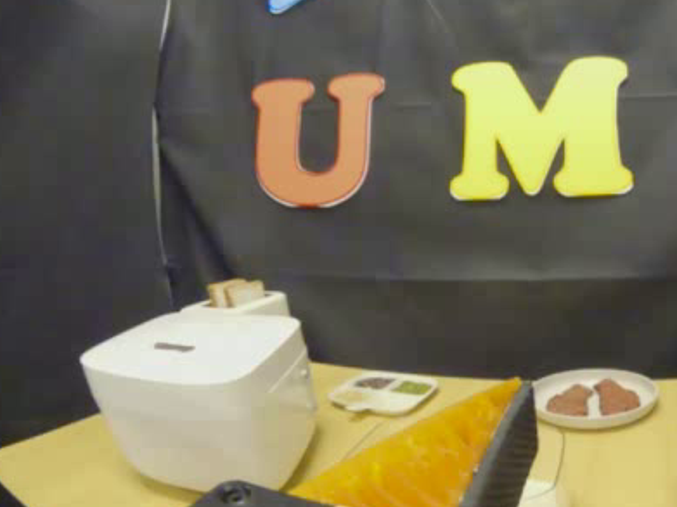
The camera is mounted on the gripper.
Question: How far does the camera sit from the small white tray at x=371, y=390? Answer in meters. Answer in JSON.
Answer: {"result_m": 0.956}

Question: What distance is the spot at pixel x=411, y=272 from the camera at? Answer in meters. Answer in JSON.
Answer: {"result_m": 1.123}

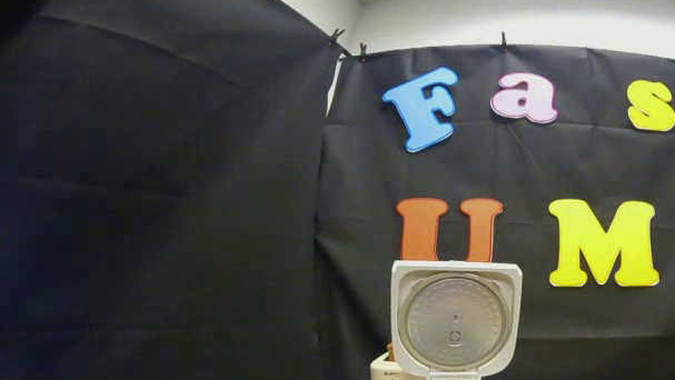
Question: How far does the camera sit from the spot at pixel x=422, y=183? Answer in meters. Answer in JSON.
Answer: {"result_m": 1.103}

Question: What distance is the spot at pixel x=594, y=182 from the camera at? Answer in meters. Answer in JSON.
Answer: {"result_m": 0.887}

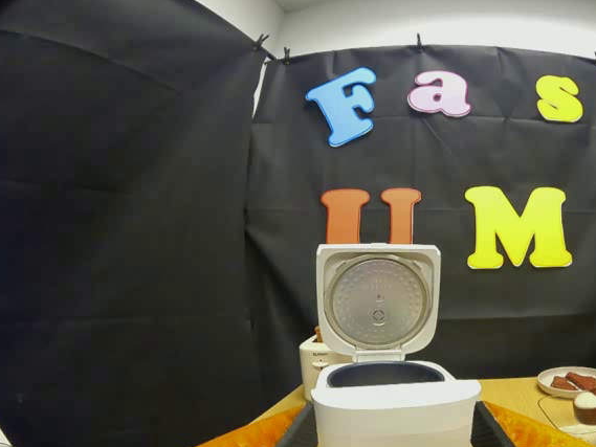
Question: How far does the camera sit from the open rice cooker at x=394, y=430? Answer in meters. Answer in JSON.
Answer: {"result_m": 0.301}

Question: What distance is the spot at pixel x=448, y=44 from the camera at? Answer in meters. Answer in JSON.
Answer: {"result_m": 1.090}

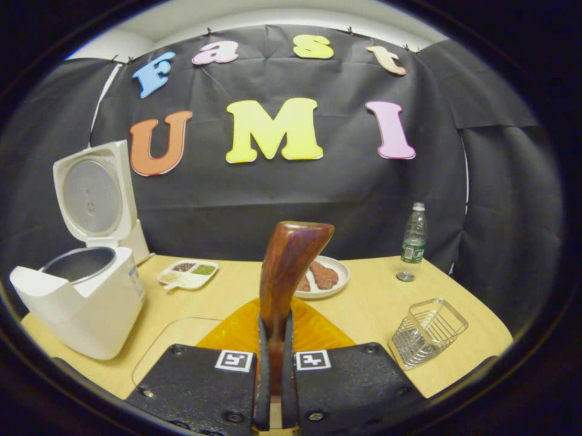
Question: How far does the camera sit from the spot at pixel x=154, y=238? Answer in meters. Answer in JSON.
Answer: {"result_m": 0.651}

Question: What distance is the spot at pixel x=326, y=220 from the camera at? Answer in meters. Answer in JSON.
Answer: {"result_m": 0.695}

